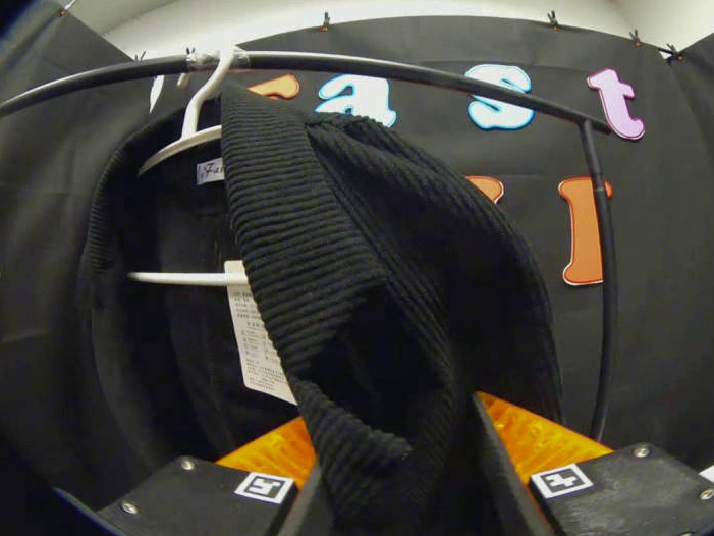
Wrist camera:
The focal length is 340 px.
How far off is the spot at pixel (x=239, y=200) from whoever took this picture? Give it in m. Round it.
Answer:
0.11
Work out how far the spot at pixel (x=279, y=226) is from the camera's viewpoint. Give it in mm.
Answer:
108
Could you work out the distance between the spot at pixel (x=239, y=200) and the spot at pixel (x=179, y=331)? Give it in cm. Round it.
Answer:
17
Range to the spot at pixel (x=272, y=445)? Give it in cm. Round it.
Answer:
10
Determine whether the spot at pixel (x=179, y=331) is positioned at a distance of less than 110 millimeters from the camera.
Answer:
No
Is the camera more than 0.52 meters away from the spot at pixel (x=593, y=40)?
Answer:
Yes
